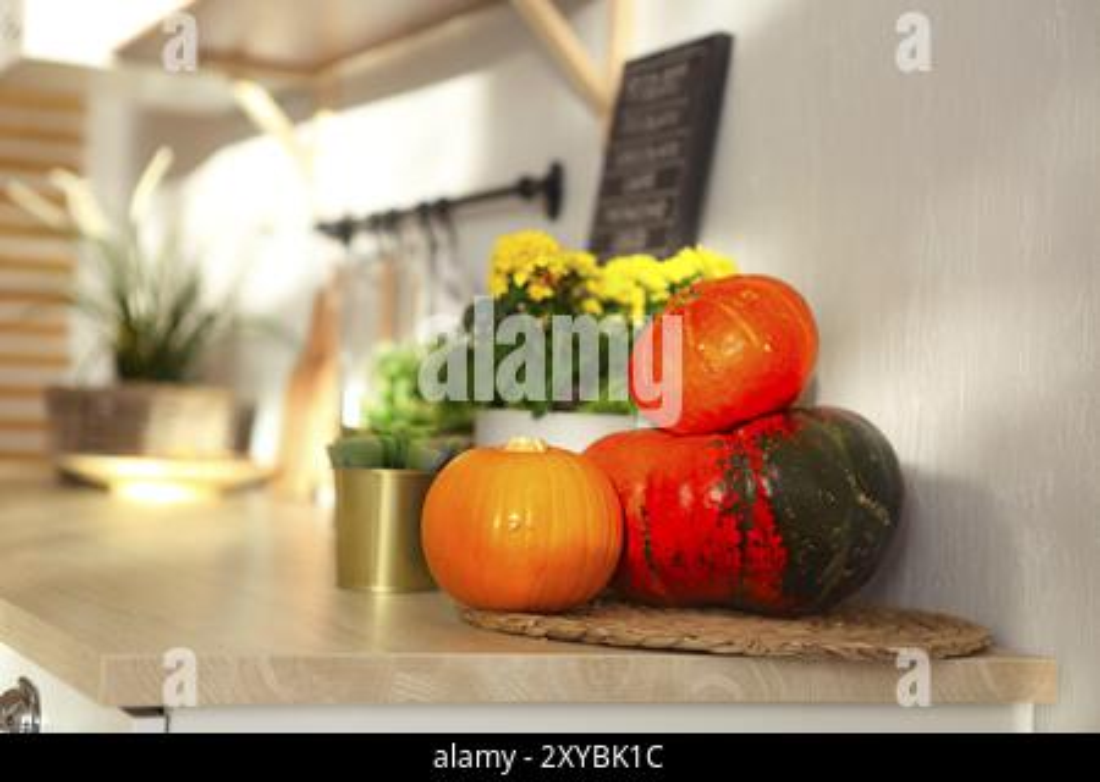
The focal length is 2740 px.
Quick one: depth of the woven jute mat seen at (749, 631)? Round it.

Approximately 1.9 metres.

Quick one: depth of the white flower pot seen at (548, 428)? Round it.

Approximately 2.2 metres.

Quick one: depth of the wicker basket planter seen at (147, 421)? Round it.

Approximately 3.5 metres.

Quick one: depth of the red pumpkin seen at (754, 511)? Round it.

Approximately 2.0 metres.

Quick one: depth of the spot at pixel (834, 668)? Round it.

Approximately 1.9 metres.

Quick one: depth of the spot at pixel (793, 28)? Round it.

Approximately 2.3 metres.

